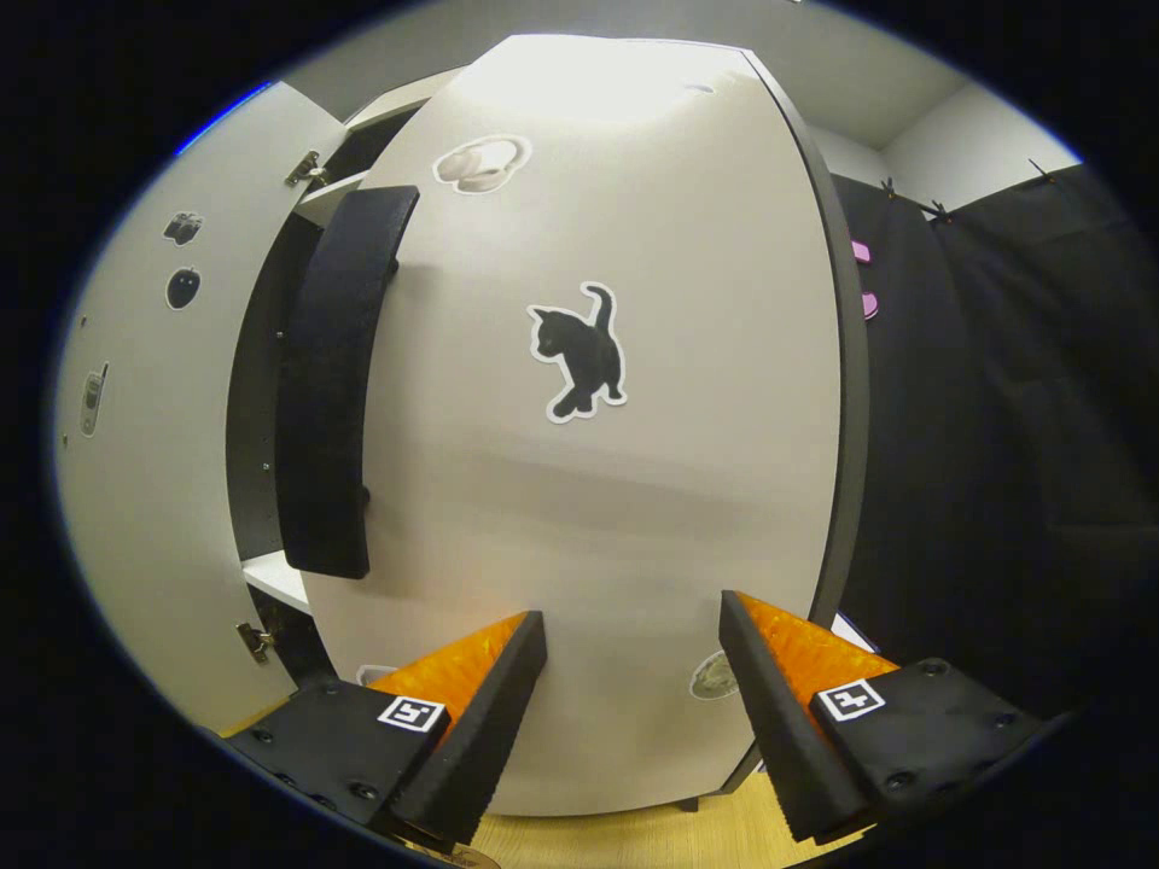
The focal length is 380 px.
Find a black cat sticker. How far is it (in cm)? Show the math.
Position in the image: (578, 353)
Endpoints: (537, 360), (620, 344)
Span in the image = √((620 - 537)² + (360 - 344)²) = 85 px
Actual span ≈ 3.2 cm
Distance = focal length × actual span / span in the image = 380 × 3.2 / 85 = 14.3 cm
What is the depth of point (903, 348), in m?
0.63
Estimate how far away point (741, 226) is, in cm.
15.1
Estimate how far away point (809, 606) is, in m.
0.17
